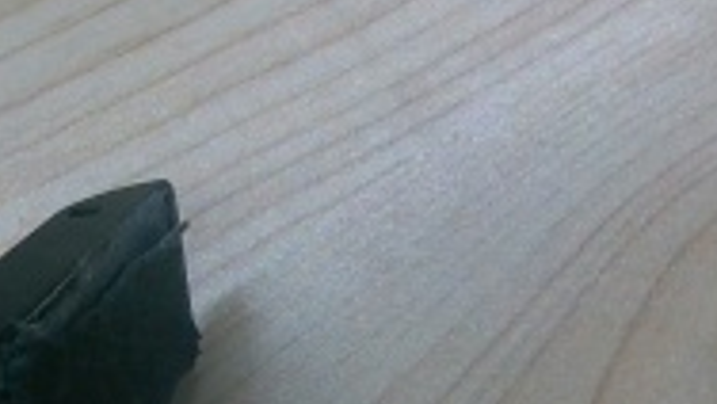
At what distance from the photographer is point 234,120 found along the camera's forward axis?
0.391 feet

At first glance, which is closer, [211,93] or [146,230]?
[146,230]

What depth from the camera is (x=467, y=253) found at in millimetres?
106

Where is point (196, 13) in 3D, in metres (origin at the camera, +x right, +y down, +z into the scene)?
(-0.023, -0.028, 0.129)

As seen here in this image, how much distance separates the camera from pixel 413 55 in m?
0.121

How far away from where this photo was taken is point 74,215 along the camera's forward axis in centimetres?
8.7

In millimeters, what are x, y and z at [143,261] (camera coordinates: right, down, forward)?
(-21, 6, 84)

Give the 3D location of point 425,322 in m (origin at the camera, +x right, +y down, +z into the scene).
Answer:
(0.009, 0.015, 0.102)

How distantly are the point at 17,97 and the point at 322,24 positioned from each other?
4.4 cm

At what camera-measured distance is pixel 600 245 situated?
0.341 feet

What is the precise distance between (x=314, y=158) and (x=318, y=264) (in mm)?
16

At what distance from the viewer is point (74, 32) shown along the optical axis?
0.129 meters

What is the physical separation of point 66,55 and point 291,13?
33 millimetres

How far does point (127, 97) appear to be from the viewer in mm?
123

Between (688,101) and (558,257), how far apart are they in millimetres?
31

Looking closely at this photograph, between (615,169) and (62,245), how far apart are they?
0.069m

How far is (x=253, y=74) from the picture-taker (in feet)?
0.402

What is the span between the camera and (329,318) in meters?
0.104

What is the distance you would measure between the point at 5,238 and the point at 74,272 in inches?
1.76

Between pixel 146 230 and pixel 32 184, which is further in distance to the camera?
pixel 32 184
